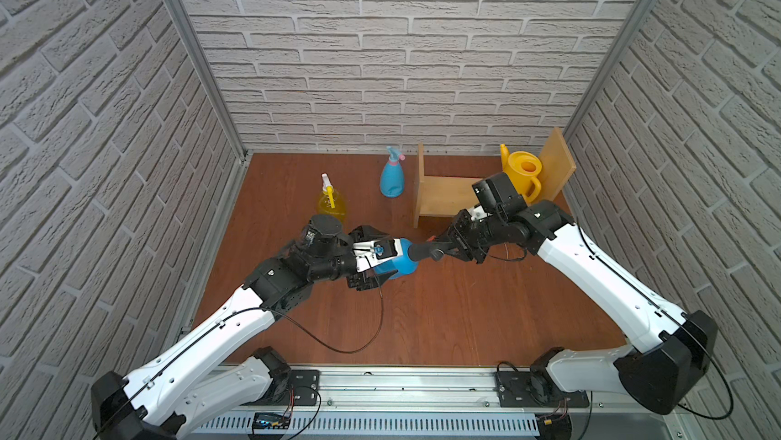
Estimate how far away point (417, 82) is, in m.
1.04
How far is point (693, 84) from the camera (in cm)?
71.6
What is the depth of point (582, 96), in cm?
107.0
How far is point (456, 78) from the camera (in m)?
1.03
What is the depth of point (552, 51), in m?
0.96
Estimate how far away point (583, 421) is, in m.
0.72
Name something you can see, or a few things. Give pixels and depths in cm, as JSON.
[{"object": "small blue spray bottle", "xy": [391, 181], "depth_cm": 105.4}, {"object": "black round connector box", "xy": [553, 428], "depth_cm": 71.1}]
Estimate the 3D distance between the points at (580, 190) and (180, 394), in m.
1.20
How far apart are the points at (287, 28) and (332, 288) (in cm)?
72.4
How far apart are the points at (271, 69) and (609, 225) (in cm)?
112.1
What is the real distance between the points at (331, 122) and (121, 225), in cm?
67.2
